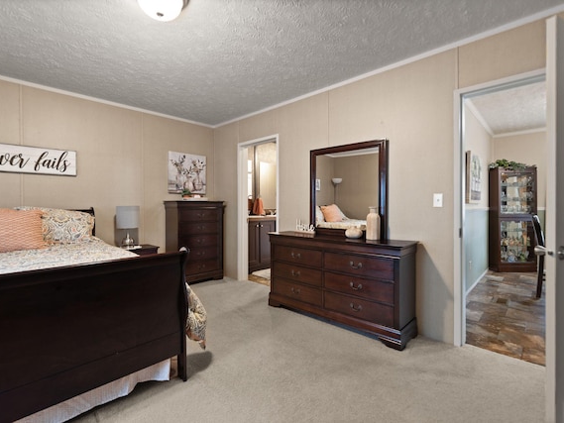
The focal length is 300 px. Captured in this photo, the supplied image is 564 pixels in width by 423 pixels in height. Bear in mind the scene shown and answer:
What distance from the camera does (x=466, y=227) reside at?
3893mm

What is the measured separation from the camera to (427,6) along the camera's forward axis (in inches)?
80.5

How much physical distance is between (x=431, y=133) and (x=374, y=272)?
4.44 ft

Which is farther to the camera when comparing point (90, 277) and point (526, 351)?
point (526, 351)

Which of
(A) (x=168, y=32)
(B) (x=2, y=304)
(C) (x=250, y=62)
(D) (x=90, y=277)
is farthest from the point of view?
(C) (x=250, y=62)

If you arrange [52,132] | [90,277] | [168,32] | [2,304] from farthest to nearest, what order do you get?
[52,132] > [168,32] > [90,277] > [2,304]

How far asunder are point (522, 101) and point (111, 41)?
4.93 meters

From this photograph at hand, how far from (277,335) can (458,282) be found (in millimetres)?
1639

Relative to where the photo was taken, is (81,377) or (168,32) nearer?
(81,377)

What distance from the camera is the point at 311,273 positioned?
10.1ft

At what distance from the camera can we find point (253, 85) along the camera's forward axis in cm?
339

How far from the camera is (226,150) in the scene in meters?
4.86

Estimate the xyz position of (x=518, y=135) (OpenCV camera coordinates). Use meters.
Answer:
(4.52, -1.46, 5.74)

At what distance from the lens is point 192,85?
3362mm

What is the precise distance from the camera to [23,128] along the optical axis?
327cm

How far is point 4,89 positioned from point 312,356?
411 cm

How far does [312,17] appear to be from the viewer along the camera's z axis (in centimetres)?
216

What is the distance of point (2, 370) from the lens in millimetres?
1353

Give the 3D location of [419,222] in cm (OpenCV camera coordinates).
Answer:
(128, 10, 278)

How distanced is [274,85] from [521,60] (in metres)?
2.24

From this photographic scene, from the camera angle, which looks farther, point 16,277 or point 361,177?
point 361,177

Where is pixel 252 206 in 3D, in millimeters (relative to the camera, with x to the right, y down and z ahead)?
(-580, -98, 5775)

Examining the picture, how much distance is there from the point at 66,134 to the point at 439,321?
453 cm
